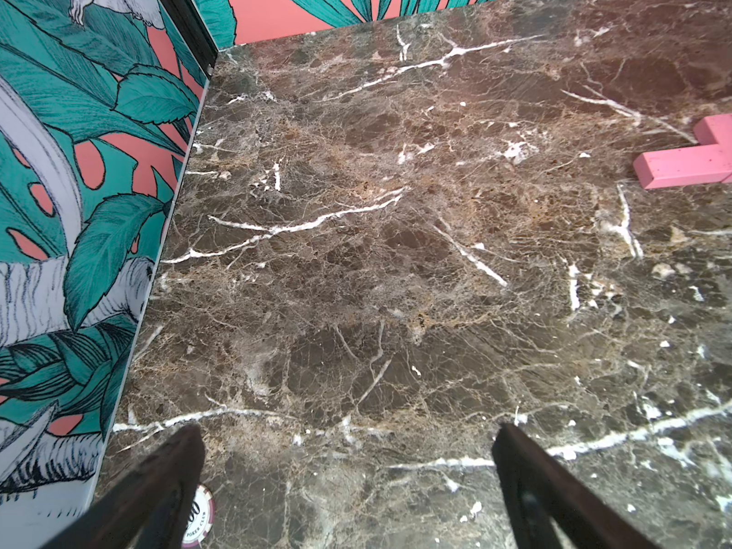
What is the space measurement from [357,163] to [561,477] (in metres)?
0.33

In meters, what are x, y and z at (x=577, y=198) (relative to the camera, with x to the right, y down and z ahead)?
(0.201, -0.069, 0.306)

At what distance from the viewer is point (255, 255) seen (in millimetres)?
327

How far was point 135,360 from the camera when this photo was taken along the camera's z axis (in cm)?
30.0

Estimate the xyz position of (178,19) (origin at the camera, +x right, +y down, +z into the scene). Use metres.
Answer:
(-0.283, -0.359, 0.435)

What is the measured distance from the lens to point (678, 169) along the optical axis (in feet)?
0.95

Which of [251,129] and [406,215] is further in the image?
[251,129]

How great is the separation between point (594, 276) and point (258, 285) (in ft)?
1.02

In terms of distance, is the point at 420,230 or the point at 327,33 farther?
the point at 327,33

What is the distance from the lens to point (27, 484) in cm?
25.0

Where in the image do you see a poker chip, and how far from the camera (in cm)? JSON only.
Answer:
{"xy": [200, 516], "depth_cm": 24.6}

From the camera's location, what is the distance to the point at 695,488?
223mm

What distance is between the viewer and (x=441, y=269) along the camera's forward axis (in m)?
0.30

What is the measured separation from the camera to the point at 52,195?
0.27 metres

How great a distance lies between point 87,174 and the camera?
30.3 cm

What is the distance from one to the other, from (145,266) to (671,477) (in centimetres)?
53.2

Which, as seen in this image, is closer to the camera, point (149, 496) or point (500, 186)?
point (149, 496)

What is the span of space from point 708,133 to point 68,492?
0.68 metres
